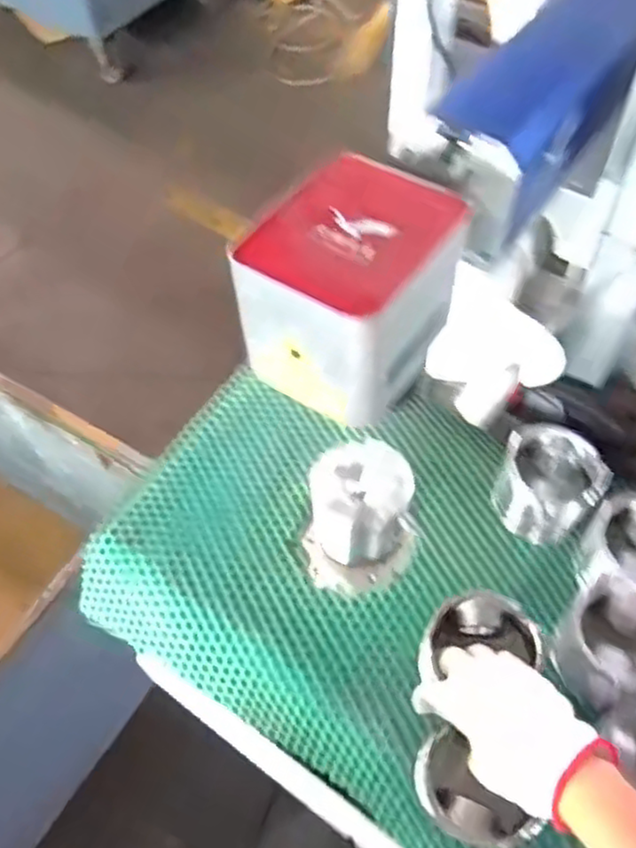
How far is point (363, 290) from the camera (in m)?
0.384
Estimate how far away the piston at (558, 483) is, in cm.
72.2
